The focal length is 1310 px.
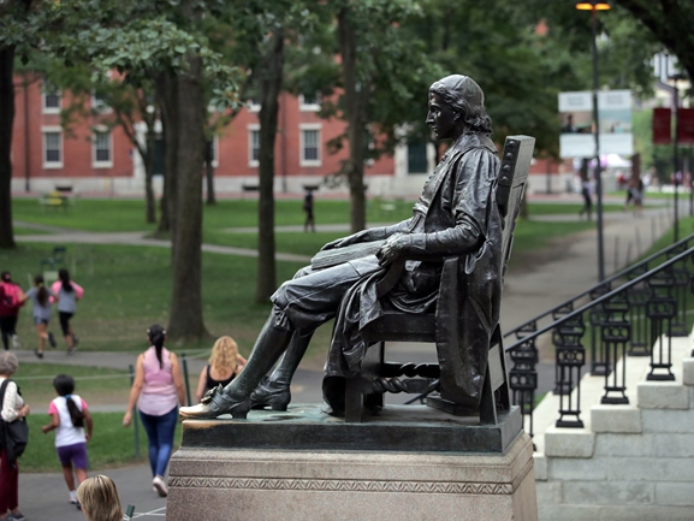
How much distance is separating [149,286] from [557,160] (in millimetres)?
20630

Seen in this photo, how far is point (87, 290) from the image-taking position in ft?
99.3

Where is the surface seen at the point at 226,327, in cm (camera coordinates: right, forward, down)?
(-229, 2491, 128)

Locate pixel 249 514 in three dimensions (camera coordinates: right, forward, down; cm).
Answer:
(-55, 740, 143)

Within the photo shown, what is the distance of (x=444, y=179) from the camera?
24.5 ft

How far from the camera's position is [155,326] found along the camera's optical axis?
12.3 m

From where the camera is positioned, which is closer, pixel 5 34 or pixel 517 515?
pixel 517 515

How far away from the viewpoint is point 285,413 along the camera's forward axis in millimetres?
7845

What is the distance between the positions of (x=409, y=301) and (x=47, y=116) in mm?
65656

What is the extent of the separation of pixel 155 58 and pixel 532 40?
3772 cm

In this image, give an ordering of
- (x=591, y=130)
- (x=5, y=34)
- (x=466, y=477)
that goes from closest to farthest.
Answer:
(x=466, y=477)
(x=5, y=34)
(x=591, y=130)

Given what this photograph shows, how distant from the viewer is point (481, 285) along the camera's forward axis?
7.23m

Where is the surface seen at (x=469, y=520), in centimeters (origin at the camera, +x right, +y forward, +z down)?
(67, 718, 142)

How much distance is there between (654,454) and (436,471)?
5.06 metres

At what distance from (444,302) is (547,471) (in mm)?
5052

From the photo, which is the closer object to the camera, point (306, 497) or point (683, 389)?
point (306, 497)

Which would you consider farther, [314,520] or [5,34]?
[5,34]

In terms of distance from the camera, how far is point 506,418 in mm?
7677

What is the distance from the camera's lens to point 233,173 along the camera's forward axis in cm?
7290

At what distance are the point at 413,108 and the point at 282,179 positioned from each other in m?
40.5

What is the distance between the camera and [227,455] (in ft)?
24.4

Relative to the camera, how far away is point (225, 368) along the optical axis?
12.4 metres

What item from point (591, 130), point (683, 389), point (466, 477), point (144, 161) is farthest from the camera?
point (144, 161)
